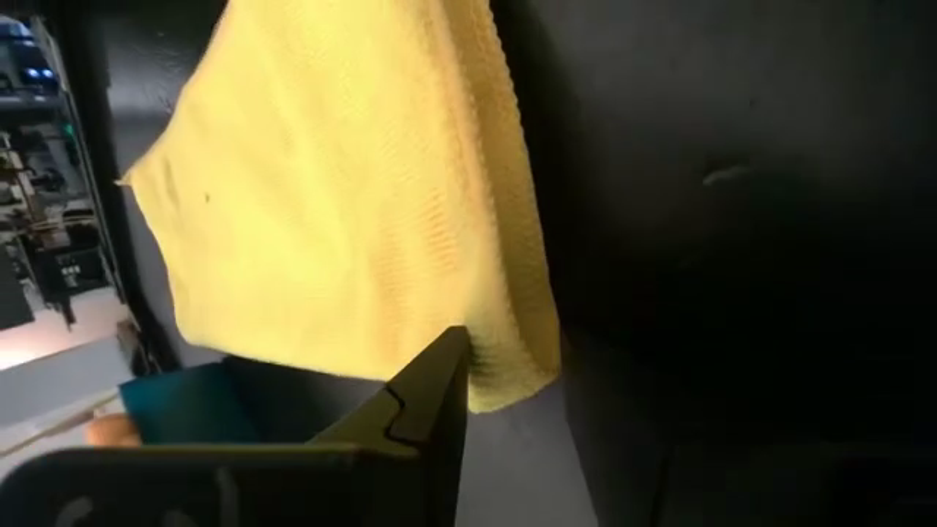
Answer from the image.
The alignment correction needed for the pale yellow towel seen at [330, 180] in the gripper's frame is 55 mm left and 31 mm up.
